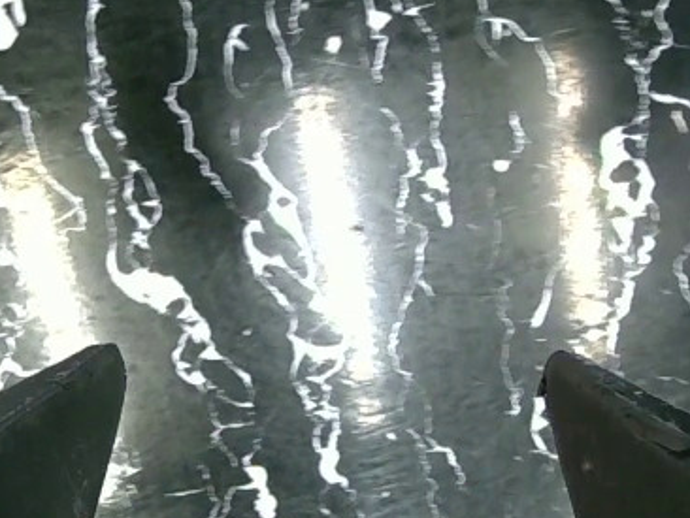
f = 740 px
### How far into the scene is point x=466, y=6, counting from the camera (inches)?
Close to 11.9 inches.

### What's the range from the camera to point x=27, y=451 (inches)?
4.1 inches or so.

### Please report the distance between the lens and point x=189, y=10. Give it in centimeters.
27.7 centimeters or so.

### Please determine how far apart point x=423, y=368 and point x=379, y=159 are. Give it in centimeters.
About 9.8 centimeters apart.

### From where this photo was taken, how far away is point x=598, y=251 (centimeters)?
Point x=598, y=251 sits about 34.5 centimeters away.

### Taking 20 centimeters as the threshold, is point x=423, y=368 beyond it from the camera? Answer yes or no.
yes

